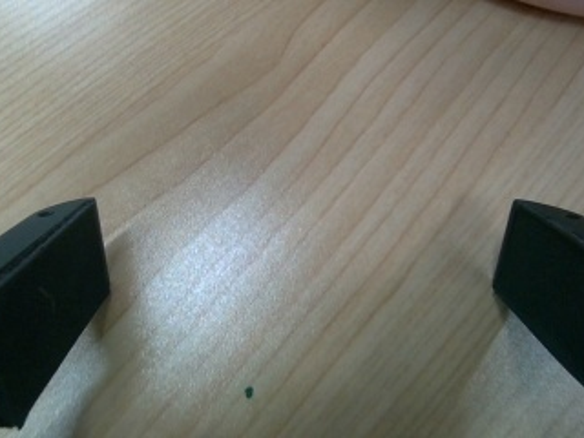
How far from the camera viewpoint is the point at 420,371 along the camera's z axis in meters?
0.093

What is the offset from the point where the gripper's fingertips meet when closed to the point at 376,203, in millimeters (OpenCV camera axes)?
(18, -6, -4)

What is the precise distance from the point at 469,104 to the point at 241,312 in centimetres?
9.1

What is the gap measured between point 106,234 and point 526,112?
0.413ft

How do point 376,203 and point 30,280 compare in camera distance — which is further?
point 376,203

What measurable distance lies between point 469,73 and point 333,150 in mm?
53

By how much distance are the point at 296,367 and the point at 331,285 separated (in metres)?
0.021

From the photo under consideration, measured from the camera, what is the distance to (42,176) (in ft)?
0.346

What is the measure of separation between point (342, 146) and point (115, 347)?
3.10 inches

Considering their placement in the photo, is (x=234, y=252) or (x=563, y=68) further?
(x=563, y=68)

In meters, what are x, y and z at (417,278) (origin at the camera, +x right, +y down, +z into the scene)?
(0.031, 0.015, 0.101)

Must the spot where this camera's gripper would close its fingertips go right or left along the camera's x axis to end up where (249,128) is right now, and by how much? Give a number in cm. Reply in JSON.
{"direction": "left", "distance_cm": 1.8}

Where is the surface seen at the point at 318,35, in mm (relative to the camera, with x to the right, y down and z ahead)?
(8, -59, 128)

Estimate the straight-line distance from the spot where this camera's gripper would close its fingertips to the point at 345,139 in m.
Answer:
0.027

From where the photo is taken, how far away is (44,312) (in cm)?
6.4

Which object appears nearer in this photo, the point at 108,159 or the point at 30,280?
the point at 30,280

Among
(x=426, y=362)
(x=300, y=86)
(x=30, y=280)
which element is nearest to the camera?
(x=30, y=280)

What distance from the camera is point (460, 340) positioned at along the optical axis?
3.80 inches

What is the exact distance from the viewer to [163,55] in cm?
12.2

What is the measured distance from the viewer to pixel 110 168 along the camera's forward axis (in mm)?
107

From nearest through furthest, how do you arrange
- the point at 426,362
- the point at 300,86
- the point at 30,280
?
the point at 30,280 → the point at 426,362 → the point at 300,86

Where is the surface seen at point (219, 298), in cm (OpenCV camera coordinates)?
(-1.8, 2.0, 9.7)

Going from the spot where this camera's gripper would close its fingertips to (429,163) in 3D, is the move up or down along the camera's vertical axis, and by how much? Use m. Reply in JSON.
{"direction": "up", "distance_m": 0.018}

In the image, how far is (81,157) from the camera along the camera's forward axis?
108 mm

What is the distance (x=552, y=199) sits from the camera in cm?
11.1

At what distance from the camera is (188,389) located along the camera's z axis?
0.292 feet

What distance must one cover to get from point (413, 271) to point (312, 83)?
0.063 metres
